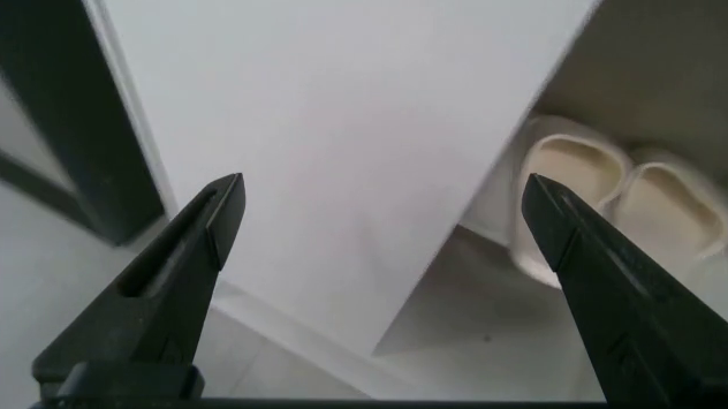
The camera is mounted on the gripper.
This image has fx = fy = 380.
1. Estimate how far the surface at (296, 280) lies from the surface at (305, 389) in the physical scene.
29.6 centimetres
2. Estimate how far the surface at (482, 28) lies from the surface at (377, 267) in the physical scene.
21.4 centimetres
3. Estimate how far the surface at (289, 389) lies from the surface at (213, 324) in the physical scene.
17.0 centimetres
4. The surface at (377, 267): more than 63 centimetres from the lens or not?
nope
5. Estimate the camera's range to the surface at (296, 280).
39.8 centimetres
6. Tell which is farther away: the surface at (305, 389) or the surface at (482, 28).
the surface at (305, 389)
